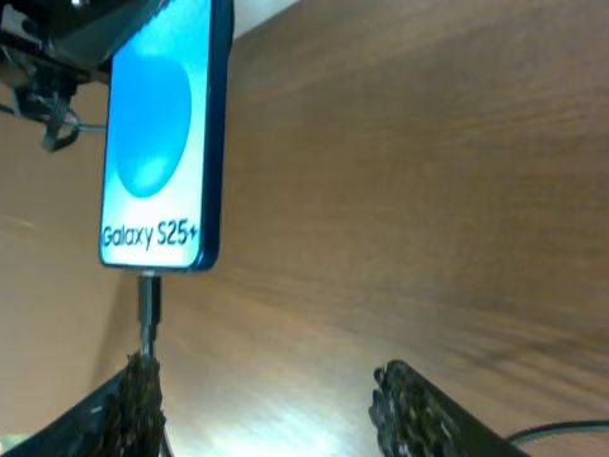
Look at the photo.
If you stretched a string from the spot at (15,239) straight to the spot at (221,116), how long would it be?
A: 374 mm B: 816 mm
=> B
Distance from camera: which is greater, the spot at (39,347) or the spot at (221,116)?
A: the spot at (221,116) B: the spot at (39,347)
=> B
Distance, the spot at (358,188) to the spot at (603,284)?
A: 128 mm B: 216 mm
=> B
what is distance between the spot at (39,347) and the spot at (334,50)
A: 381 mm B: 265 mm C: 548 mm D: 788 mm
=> D
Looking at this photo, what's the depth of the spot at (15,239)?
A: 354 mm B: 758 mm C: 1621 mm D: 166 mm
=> B
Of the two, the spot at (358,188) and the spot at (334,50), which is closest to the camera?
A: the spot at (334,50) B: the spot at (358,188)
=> B
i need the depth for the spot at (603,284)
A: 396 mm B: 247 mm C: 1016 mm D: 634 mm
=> B
